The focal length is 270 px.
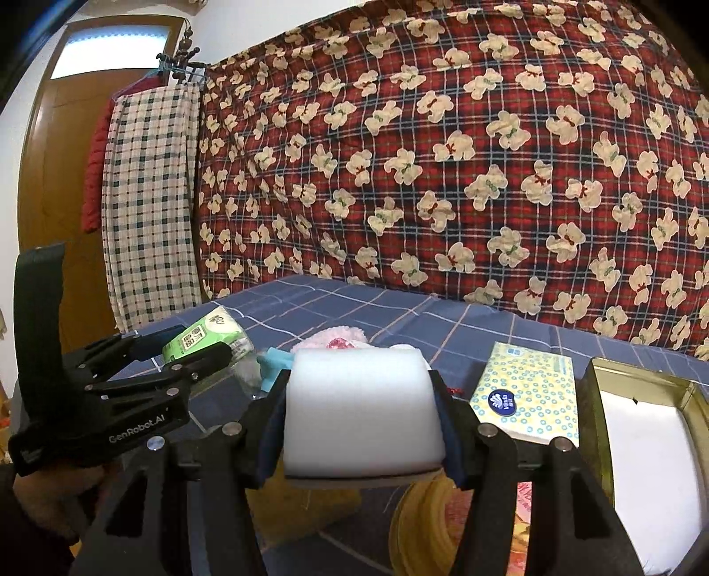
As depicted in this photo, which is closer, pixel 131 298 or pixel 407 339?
pixel 407 339

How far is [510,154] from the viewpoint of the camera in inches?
13.68

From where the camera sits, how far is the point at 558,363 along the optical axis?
20.2 cm

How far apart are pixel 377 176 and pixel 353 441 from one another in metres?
0.499

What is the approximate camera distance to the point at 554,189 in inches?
13.08

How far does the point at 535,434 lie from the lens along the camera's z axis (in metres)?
0.135

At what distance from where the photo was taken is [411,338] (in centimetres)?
37.5

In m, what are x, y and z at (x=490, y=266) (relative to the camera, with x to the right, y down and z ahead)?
(0.238, -0.069, 0.444)

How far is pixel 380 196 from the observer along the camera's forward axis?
1.637ft

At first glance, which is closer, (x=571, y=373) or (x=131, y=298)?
(x=571, y=373)

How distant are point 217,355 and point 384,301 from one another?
1.267 feet

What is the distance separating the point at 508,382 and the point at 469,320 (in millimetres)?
251

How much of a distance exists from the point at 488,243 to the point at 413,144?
22.5 cm

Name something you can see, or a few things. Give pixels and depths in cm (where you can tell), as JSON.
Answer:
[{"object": "blue checked tablecloth", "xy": [390, 310], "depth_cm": 47.2}, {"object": "open gold metal tin", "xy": [652, 453]}, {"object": "white rectangular foam sponge block", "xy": [363, 410], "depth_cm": 9.1}, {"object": "green plastic-wrapped tissue pack", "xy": [208, 337], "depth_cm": 17.4}]

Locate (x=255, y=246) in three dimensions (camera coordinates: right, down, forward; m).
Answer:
(-0.317, -0.183, 0.787)

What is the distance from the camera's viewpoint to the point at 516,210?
0.381 m

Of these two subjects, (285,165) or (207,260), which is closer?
(285,165)

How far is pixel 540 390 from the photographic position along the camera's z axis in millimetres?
173
